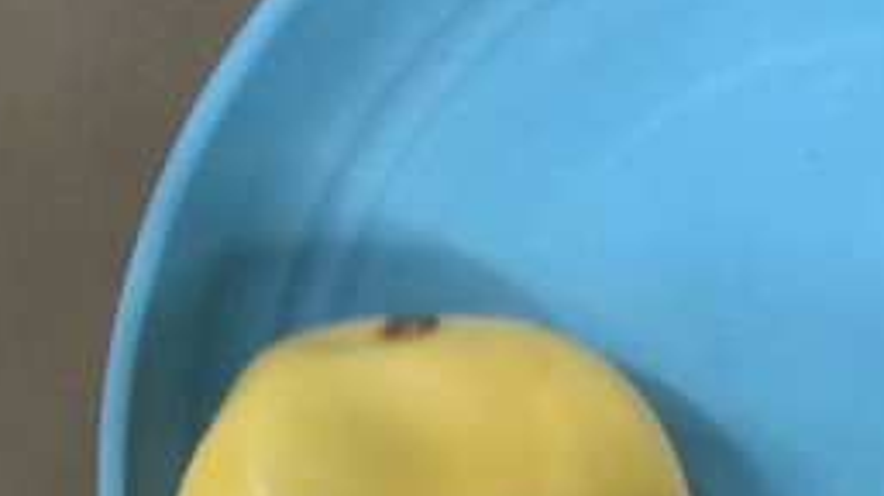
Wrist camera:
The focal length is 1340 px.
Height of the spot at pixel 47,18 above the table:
0 mm
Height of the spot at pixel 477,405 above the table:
43 mm
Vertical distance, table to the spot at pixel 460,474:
47 mm
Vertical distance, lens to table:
173 mm
